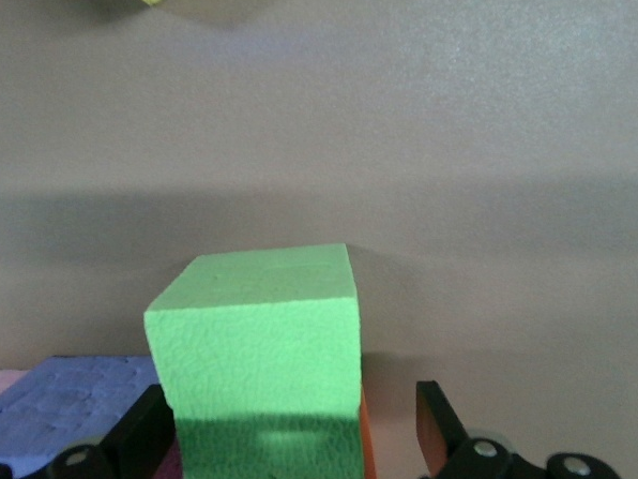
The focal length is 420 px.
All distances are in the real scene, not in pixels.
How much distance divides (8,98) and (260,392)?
14.6 cm

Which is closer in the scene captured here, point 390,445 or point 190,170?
point 190,170

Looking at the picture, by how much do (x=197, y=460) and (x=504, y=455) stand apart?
0.292 ft

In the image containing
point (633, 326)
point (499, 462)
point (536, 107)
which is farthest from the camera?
point (633, 326)

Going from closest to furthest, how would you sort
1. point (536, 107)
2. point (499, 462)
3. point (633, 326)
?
1. point (499, 462)
2. point (536, 107)
3. point (633, 326)

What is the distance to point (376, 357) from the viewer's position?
0.591ft

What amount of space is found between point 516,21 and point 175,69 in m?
0.125

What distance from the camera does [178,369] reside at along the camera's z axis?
120 mm

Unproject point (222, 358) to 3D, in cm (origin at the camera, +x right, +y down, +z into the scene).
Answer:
(-2.8, 3.4, 11.9)

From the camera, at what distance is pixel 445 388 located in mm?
183

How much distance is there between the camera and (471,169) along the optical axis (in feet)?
0.523

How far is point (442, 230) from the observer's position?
166 mm

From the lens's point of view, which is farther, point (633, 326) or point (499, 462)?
point (633, 326)

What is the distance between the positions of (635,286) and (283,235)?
14.7 centimetres

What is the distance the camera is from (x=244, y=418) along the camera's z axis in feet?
0.408

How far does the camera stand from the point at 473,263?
16.9cm

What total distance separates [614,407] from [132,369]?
21.0 cm

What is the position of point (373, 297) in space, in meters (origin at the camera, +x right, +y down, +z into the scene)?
(0.023, 0.024, 0.173)

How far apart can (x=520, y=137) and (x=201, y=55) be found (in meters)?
0.123

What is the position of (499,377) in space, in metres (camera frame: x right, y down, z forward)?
(0.079, 0.061, 0.181)

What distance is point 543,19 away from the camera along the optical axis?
0.477ft

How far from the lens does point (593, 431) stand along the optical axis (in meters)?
0.186

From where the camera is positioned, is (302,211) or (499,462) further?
(302,211)
